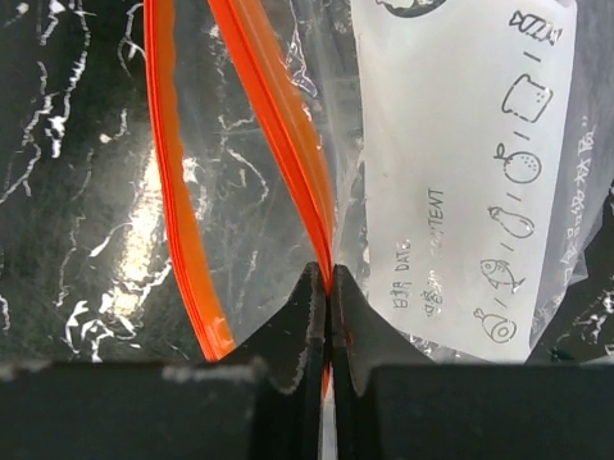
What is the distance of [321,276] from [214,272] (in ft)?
0.714

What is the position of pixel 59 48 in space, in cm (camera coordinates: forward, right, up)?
(31.1, -15.2, 11.2)

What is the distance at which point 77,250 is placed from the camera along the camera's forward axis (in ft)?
1.119

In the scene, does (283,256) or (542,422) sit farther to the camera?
(283,256)

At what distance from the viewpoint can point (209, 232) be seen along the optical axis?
33.2 cm

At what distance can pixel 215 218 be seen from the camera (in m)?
0.329

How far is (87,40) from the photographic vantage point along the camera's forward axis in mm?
308

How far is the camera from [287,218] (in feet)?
1.070

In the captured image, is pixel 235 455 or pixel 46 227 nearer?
pixel 235 455

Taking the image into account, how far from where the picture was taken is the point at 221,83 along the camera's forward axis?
309mm

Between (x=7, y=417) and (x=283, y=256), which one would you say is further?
(x=283, y=256)

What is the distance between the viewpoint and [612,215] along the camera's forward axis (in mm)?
310

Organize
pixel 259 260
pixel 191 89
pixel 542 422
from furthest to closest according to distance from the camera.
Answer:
pixel 259 260 → pixel 191 89 → pixel 542 422

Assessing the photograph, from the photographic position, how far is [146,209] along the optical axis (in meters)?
0.331

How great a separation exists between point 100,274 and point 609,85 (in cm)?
34.6

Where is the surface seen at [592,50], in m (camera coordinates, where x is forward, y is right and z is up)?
(0.284, 0.170, 0.107)

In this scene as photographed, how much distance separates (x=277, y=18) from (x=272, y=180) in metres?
0.097

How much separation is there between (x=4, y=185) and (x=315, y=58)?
0.718 feet

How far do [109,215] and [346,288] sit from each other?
0.839 feet

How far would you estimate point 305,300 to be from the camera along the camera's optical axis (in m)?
0.113

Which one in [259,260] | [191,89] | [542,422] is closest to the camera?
[542,422]

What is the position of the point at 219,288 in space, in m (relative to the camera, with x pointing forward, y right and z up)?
(0.341, -0.058, -0.039)

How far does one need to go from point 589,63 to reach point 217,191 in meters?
0.240
